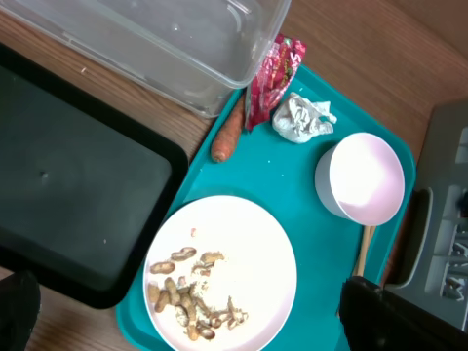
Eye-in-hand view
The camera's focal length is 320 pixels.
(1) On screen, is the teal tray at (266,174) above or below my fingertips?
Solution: Above.
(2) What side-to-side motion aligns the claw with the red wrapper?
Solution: 3.8 in to the right.
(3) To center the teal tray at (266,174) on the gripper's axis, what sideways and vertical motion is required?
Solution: 3.9 in to the right, 4.2 in down.
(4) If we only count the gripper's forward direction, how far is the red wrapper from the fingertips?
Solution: Roughly 13.4 in.
